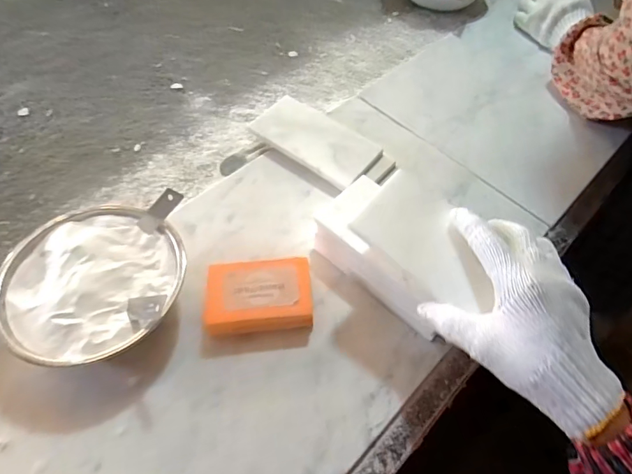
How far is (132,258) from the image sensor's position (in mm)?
415

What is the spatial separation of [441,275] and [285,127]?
0.273 metres

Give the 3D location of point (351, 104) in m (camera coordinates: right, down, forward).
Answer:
(0.049, -0.182, 0.603)

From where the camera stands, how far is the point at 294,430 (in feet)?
1.240

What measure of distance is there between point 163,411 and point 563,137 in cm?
55.9

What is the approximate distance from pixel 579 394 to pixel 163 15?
29.57 inches

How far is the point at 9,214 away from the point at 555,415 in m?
0.545

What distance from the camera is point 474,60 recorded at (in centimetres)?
65.2

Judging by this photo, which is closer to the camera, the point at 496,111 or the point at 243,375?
the point at 243,375

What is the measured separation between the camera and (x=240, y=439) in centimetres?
37.6

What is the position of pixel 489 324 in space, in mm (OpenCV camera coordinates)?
(123, 61, 312)

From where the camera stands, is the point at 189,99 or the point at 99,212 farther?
the point at 189,99

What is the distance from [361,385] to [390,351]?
4.0 centimetres

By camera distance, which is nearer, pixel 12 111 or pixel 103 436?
pixel 103 436

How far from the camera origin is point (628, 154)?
0.554m

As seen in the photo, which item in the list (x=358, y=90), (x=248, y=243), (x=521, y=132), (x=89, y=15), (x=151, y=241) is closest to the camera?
(x=151, y=241)

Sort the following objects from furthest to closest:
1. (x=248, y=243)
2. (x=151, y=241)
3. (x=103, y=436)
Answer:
(x=248, y=243), (x=151, y=241), (x=103, y=436)

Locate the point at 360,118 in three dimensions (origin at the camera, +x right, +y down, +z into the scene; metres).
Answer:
(0.059, -0.157, 0.582)

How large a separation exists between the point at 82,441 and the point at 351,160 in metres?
0.361

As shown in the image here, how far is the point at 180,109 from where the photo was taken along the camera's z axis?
0.598 meters

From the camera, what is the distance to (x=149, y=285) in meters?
0.405

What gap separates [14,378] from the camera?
1.304 feet

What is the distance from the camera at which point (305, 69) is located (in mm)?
648
